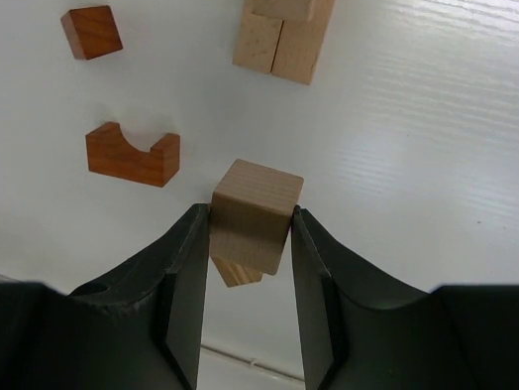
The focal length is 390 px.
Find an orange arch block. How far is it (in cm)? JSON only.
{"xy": [113, 157], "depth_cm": 28.1}
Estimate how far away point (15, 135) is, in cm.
32.6
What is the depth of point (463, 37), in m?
0.217
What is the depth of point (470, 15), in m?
0.212
